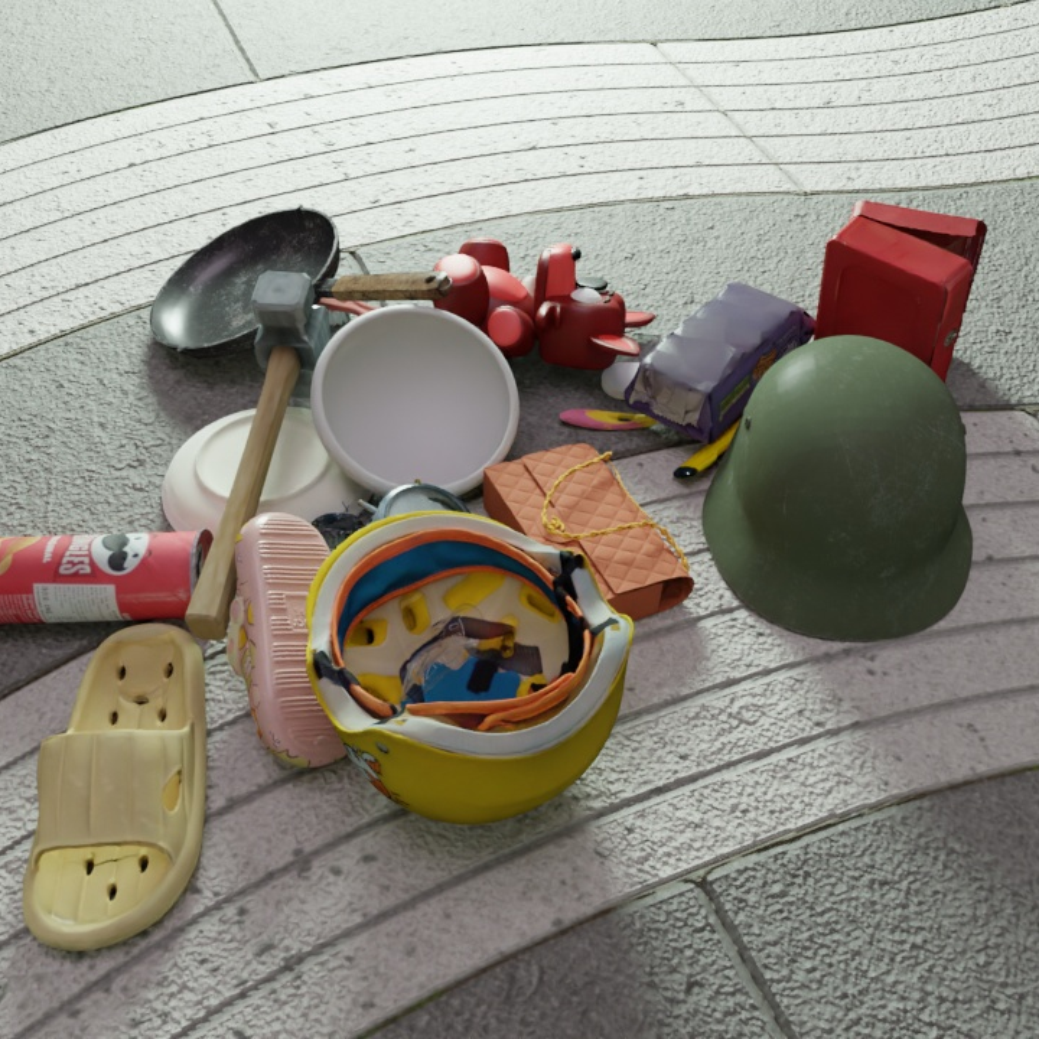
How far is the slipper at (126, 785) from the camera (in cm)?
90.8
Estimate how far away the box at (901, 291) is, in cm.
120.5
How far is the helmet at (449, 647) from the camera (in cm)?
91.6
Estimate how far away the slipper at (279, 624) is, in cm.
97.4
